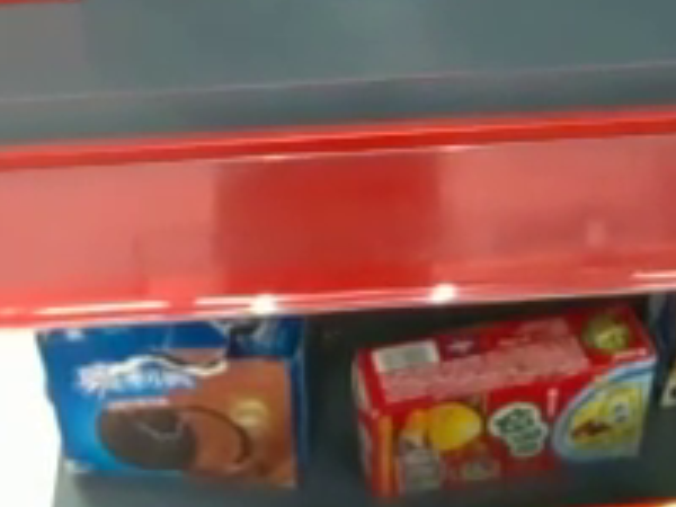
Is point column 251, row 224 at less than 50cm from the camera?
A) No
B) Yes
B) Yes
